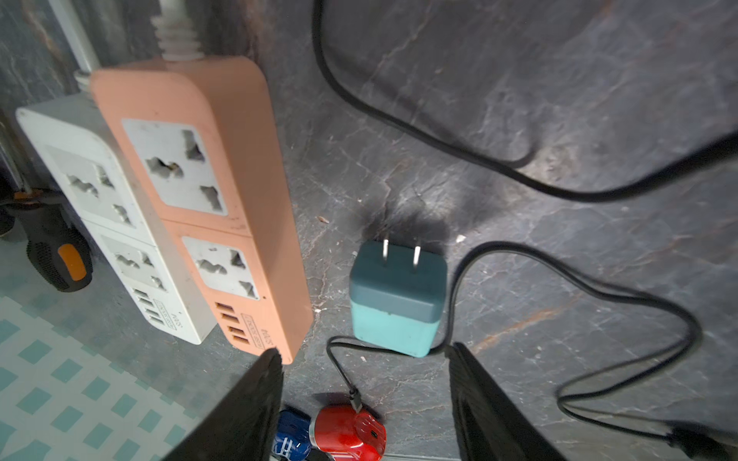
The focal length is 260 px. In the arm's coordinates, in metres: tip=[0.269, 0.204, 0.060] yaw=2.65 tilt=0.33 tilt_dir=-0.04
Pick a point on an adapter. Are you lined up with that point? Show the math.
Adapter: pixel (398, 295)
Going straight down, the gripper lands at: (381, 314)
Gap right in the picture ≈ 0.006 m
Gap up in the picture ≈ 0.012 m
Picture right, in the arm's axes = (cos(yaw), sin(yaw)) = (cos(2.65), sin(2.65)) = (-0.882, 0.472)
Picture up, in the arm's axes = (-sin(yaw), cos(yaw)) = (-0.472, -0.882)
Move = gap right * picture right + gap up * picture up = 0.006 * (-0.882, 0.472) + 0.012 * (-0.472, -0.882) = (-0.011, -0.008) m
New position = tip + move = (0.269, 0.204) + (-0.011, -0.008) = (0.258, 0.196) m
Length of the move = sqrt((-0.011)^2 + (-0.008)^2) = 0.014 m
Lined up (within 0.02 m)? 0.014 < 0.02, so yes
